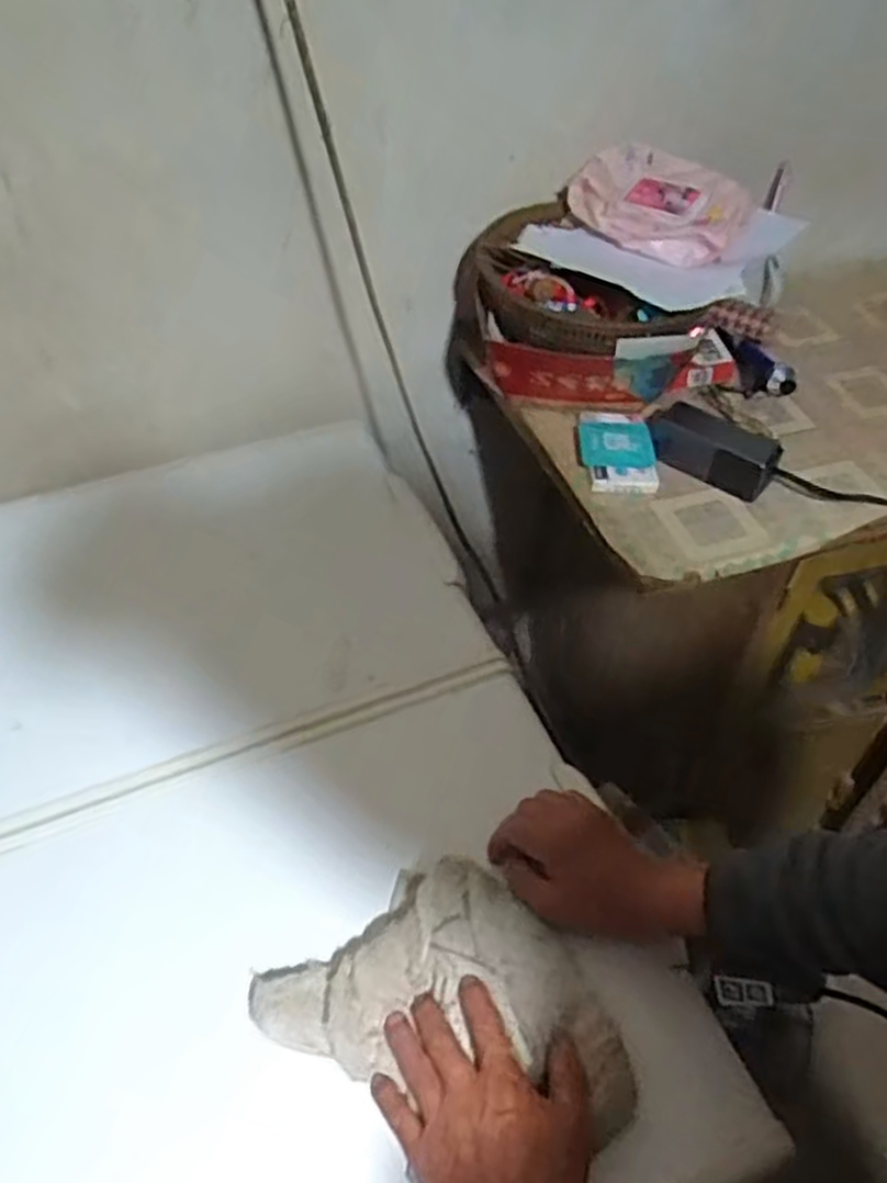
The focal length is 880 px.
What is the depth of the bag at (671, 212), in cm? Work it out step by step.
Edge pixels: (573, 175), (739, 235)
True size ~ 20.0 cm
Size in pixels = sqrt((739 - 573)**2 + (235 - 175)**2) = 177 px
Depth = focal length * true size / size in pixels = 880 * 20.0 / 177 = 99.4 cm
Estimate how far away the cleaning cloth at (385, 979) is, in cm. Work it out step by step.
Edge pixels: (251, 978), (636, 1088)
True size ~ 27.7 cm
Size in pixels = sqrt((636 - 251)**2 + (1088 - 978)**2) = 400 px
Depth = focal length * true size / size in pixels = 880 * 27.7 / 400 = 60.9 cm
